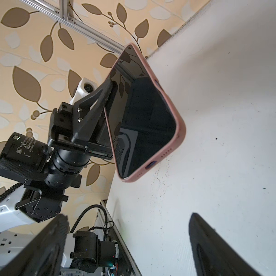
- How distant is the phone case at (180, 129) from the gripper fingertips?
- 66 mm
